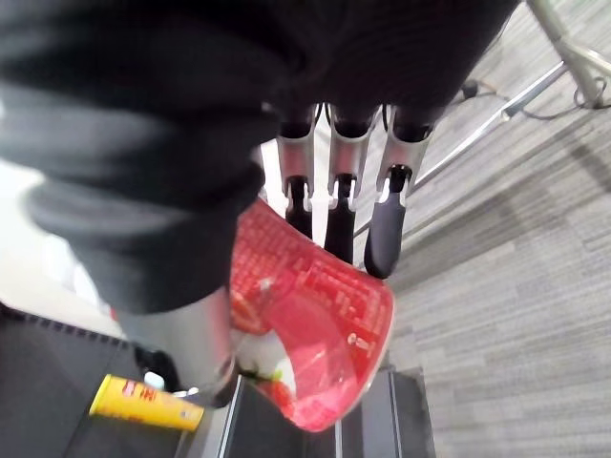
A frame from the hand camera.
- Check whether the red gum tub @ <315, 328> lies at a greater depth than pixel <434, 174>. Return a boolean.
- false
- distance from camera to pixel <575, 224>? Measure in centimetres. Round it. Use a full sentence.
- The depth of pixel <575, 224> is 66 centimetres.
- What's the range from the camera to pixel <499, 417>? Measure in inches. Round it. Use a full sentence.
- The depth of pixel <499, 417> is 25 inches.
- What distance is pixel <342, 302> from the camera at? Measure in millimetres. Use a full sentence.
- Pixel <342, 302> has a depth from the camera of 101 millimetres.
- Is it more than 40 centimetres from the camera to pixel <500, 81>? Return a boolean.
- true
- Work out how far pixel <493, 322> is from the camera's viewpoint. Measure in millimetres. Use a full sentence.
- The depth of pixel <493, 322> is 724 millimetres.
